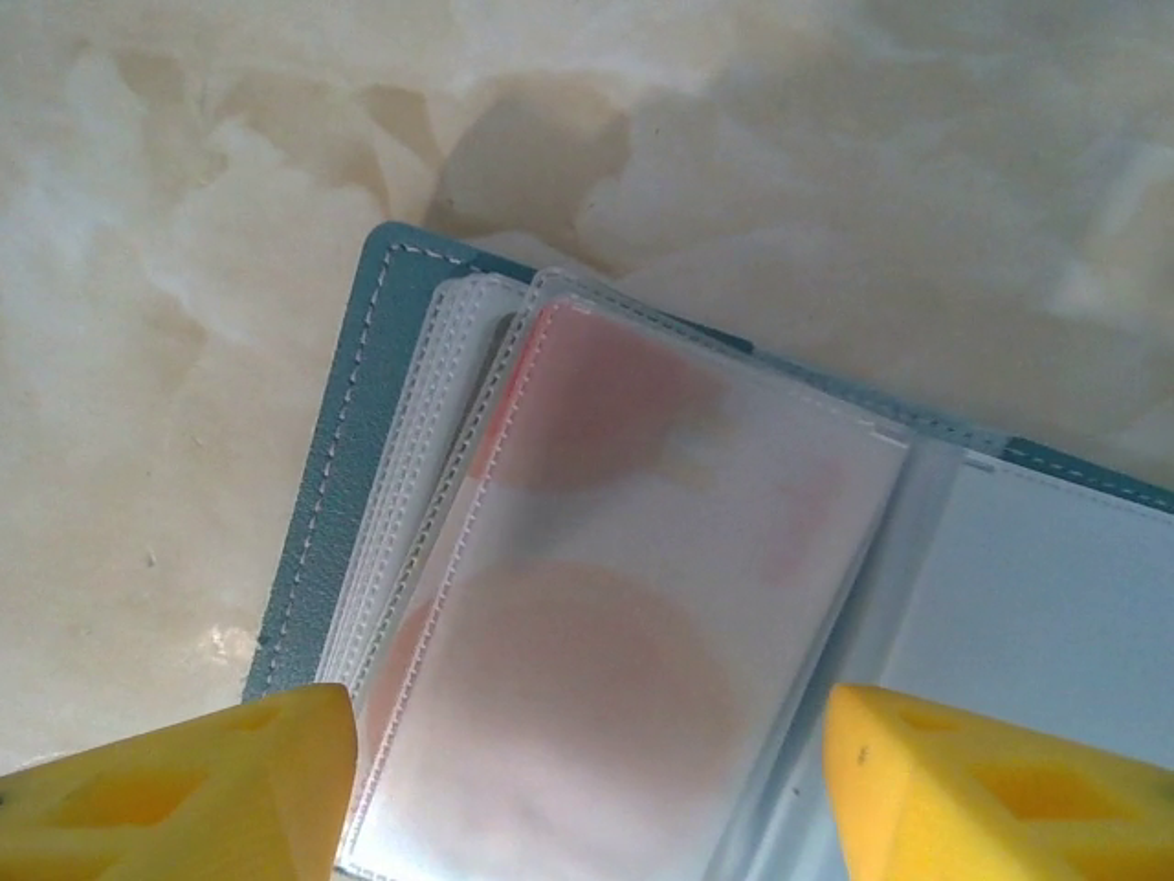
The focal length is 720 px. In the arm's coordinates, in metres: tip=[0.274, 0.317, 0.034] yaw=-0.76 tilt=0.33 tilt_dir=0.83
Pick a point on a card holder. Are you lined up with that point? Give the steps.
Card holder: pixel (340, 478)
Going straight down, the gripper lands at: (591, 674)
Offset right in the image ~ -0.039 m
Offset up in the image ~ 0.029 m
Image right, in the arm's axes = (cos(yaw), sin(yaw)) = (cos(-0.76), sin(-0.76)) = (0.725, -0.689)
Image up, in the arm's axes = (-sin(yaw), cos(yaw)) = (0.689, 0.725)
Move = offset right * image right + offset up * image up = -0.039 * (0.725, -0.689) + 0.029 * (0.689, 0.725) = (-0.008, 0.048) m
Target = tip + move = (0.274, 0.317) + (-0.008, 0.048) = (0.266, 0.365) m
Length of the move = sqrt((-0.008)**2 + 0.048**2) = 0.049 m
Lined up (within 0.02 m)? 0.049 >= 0.02, so no
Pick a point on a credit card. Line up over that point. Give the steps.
Credit card: pixel (624, 588)
Going straight down, the gripper lands at: (591, 674)
Offset right in the image ~ 0.005 m
Offset up in the image ~ 0.014 m
Image right, in the arm's axes = (cos(yaw), sin(yaw)) = (cos(-0.76), sin(-0.76)) = (0.725, -0.689)
Image up, in the arm's axes = (-sin(yaw), cos(yaw)) = (0.689, 0.725)
Move = offset right * image right + offset up * image up = 0.005 * (0.725, -0.689) + 0.014 * (0.689, 0.725) = (0.013, 0.007) m
Target = tip + move = (0.274, 0.317) + (0.013, 0.007) = (0.287, 0.324) m
Length of the move = sqrt(0.013**2 + 0.007**2) = 0.015 m
Already lined up (within 0.02 m)? 0.015 < 0.02, so yes
